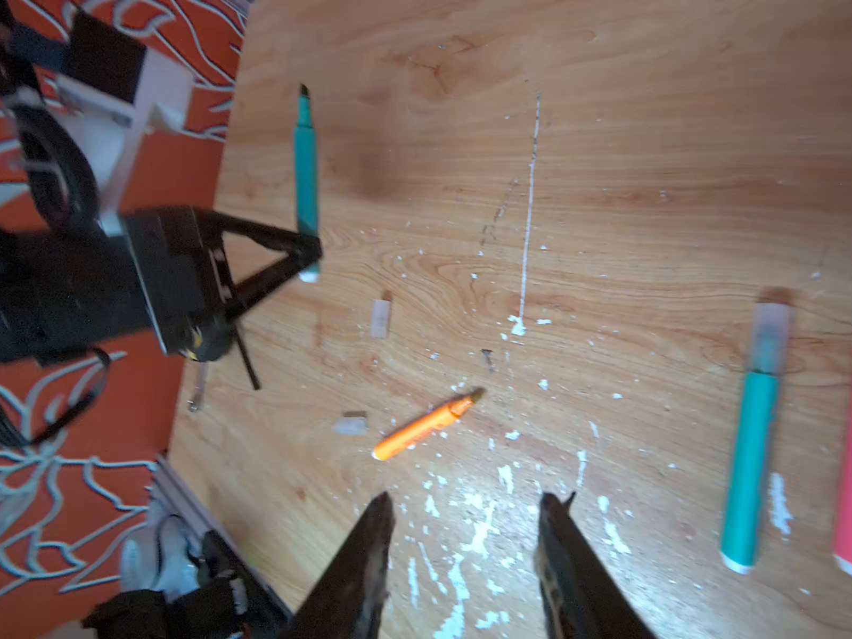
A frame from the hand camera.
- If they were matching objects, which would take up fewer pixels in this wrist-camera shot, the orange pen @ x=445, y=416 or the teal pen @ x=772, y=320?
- the orange pen
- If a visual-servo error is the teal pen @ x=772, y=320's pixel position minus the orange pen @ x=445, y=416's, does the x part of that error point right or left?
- right
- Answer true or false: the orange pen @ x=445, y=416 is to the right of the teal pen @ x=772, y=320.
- false
